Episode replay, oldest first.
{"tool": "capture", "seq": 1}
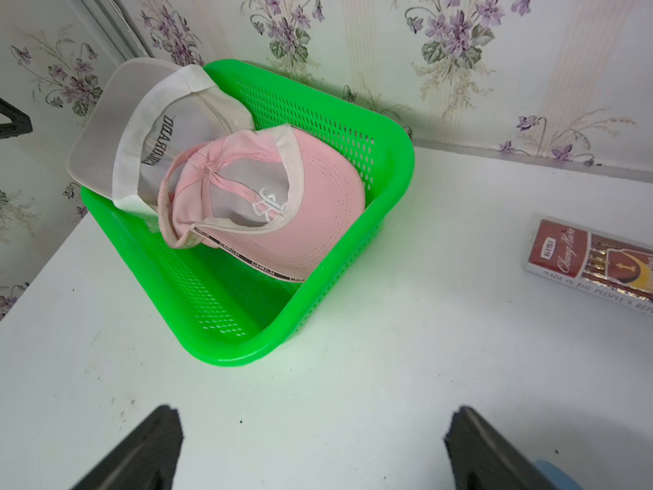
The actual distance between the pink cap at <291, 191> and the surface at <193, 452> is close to 11.0 in.
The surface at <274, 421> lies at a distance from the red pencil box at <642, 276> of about 13.2 in.
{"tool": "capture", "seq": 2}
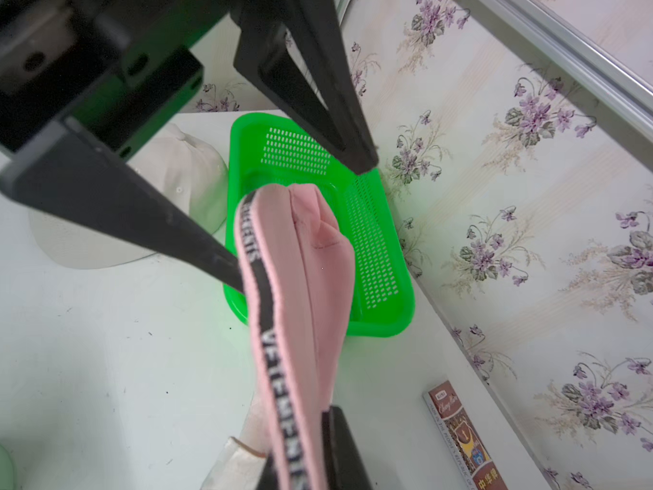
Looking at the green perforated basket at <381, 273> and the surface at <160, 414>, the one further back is the green perforated basket at <381, 273>.
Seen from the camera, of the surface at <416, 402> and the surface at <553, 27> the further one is the surface at <416, 402>.
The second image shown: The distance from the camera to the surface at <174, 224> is 3.5 in.
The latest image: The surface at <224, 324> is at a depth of 17.4 in.
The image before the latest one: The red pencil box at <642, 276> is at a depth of 11.1 in.
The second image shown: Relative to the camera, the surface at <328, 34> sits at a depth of 4.1 in.
